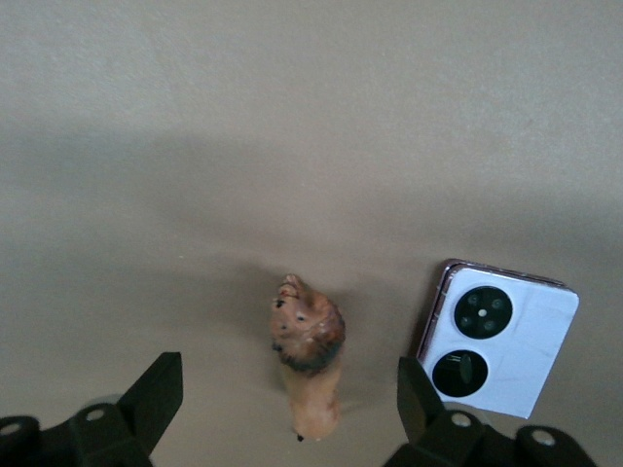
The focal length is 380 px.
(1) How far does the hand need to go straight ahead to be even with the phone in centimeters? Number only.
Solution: 4.0
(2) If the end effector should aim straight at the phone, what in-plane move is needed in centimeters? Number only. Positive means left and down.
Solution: (-11.0, -1.2)
